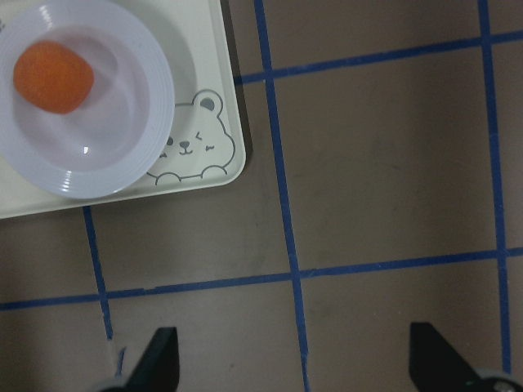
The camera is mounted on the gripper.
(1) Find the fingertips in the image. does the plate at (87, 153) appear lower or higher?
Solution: Higher.
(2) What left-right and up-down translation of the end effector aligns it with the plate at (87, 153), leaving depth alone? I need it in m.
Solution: Left: 0.222 meters, up: 0.076 meters.
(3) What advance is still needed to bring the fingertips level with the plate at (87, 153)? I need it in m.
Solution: About 0.303 meters.
